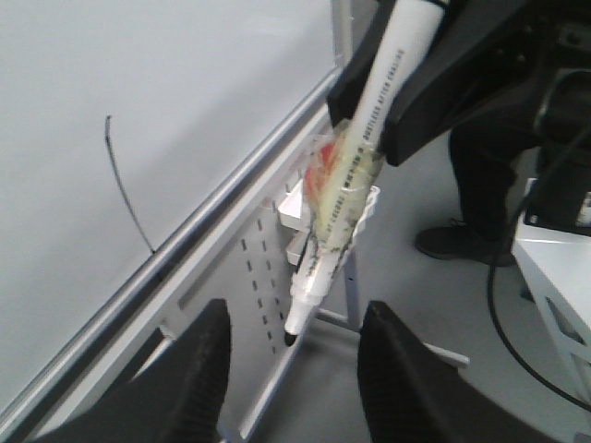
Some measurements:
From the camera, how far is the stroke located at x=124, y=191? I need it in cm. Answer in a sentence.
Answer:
Relative to the camera, the stroke located at x=124, y=191 sits at a depth of 38.3cm.
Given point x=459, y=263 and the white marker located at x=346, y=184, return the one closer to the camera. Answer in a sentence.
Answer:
Between the white marker located at x=346, y=184 and point x=459, y=263, the nearer to the camera turns out to be the white marker located at x=346, y=184.
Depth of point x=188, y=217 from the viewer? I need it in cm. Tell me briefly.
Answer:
Point x=188, y=217 sits 47.0cm from the camera.
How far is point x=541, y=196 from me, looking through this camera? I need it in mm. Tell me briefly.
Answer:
Point x=541, y=196 has a depth from the camera of 494mm.
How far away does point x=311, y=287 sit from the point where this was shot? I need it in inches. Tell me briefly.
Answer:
The depth of point x=311, y=287 is 6.6in.
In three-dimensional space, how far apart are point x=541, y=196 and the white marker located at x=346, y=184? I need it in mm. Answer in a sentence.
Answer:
The vector from point x=541, y=196 to the white marker located at x=346, y=184 has a length of 418mm.
